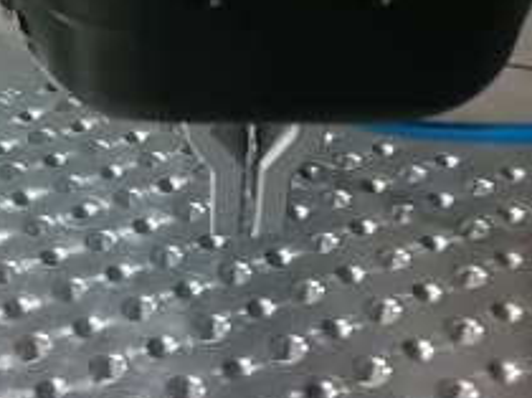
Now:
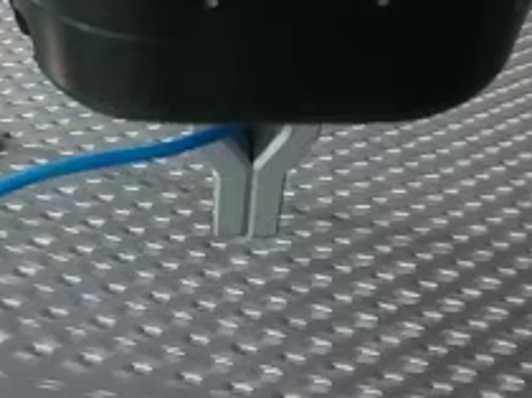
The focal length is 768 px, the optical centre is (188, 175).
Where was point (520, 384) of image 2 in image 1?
out of view
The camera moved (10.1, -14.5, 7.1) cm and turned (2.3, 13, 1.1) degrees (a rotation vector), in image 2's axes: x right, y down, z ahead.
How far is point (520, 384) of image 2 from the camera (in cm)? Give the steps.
Match in image 1: out of view, so can't triangulate
Estimated depth ≈ 32.2 cm
